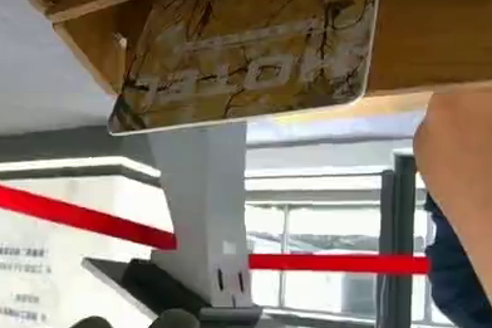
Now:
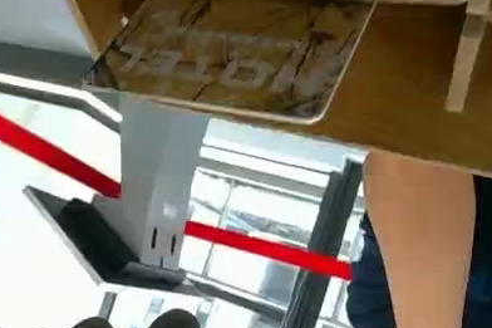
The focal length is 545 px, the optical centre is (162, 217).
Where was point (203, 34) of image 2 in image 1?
[214, 41]
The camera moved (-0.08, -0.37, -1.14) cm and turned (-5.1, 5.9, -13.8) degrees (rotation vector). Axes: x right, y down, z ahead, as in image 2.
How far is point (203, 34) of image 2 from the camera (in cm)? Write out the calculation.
In image 1: (214, 41)
Lens distortion: small
Corrected for the turn = (214, 41) rotated by (5.1, -5.9, 13.8) degrees = (206, -1)
Shift in y = -1 − 34 = -35 px
Pixels from centre = -1 − 217 = -218 px
Depth = (focal length × move down − pixels from centre × move ahead) ÷ shift = (545 × (-0.37) − (-218) × (-1.14)) ÷ (-35) = (-201.65 − 248.52) ÷ (-35) = -450.17 ÷ (-35) = 12.9 cm
